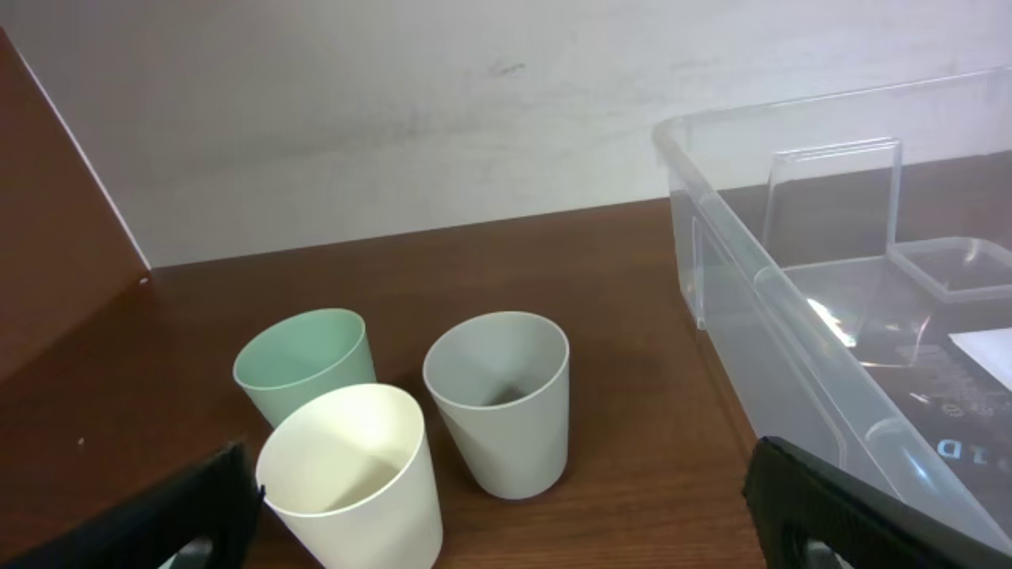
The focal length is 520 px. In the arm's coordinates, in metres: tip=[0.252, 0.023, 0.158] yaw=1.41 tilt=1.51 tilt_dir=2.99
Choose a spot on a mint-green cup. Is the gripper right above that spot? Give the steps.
Mint-green cup: at (307, 357)
Going straight down, the gripper lands: below the picture
Gap right in the picture ≈ -0.154 m
Gap up in the picture ≈ 0.208 m
Picture right, in the arm's axes = (cos(yaw), sin(yaw)) = (cos(1.41), sin(1.41)) = (0.160, 0.987)
Picture up, in the arm's axes = (-sin(yaw), cos(yaw)) = (-0.987, 0.160)
Move = gap right * picture right + gap up * picture up = -0.154 * (0.160, 0.987) + 0.208 * (-0.987, 0.160) = (-0.230, -0.119) m
Target = tip + move = (0.252, 0.023) + (-0.230, -0.119) = (0.022, -0.096) m
Distance to move = sqrt((-0.230)^2 + (-0.119)^2) = 0.259 m
Lined up (within 0.02 m)? 0.259 >= 0.02, so no
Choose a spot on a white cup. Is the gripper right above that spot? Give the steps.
White cup: at (497, 361)
Going straight down, the gripper lands: below the picture
Gap right in the picture ≈ -0.024 m
Gap up in the picture ≈ 0.179 m
Picture right, in the arm's axes = (cos(yaw), sin(yaw)) = (cos(1.41), sin(1.41)) = (0.160, 0.987)
Picture up, in the arm's axes = (-sin(yaw), cos(yaw)) = (-0.987, 0.160)
Move = gap right * picture right + gap up * picture up = -0.024 * (0.160, 0.987) + 0.179 * (-0.987, 0.160) = (-0.181, 0.005) m
Target = tip + move = (0.252, 0.023) + (-0.181, 0.005) = (0.071, 0.028) m
Distance to move = sqrt((-0.181)^2 + 0.005^2) = 0.181 m
Lined up (within 0.02 m)? 0.181 >= 0.02, so no
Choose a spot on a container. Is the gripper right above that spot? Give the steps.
Container: at (842, 190)
Going straight down, the gripper lands: below the picture
Gap right in the picture ≈ 0.247 m
Gap up in the picture ≈ 0.314 m
Picture right, in the arm's axes = (cos(yaw), sin(yaw)) = (cos(1.41), sin(1.41)) = (0.160, 0.987)
Picture up, in the arm's axes = (-sin(yaw), cos(yaw)) = (-0.987, 0.160)
Move = gap right * picture right + gap up * picture up = 0.247 * (0.160, 0.987) + 0.314 * (-0.987, 0.160) = (-0.270, 0.294) m
Target = tip + move = (0.252, 0.023) + (-0.270, 0.294) = (-0.018, 0.317) m
Distance to move = sqrt((-0.270)^2 + 0.294^2) = 0.399 m
Lined up (within 0.02 m)? 0.399 >= 0.02, so no
